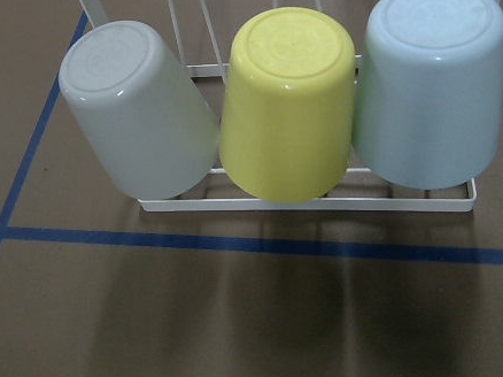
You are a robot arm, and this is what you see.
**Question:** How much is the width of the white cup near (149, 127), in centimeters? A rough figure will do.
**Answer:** 6 centimeters

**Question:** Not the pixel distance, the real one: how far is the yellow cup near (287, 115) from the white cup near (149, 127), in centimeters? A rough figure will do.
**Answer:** 7 centimeters

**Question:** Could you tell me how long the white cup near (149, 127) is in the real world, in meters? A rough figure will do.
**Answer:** 0.10 meters

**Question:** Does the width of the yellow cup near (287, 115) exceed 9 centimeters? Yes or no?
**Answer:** no

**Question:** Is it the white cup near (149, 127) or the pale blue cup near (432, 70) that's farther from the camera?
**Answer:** the white cup

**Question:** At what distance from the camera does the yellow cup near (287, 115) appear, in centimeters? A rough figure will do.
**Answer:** 25 centimeters

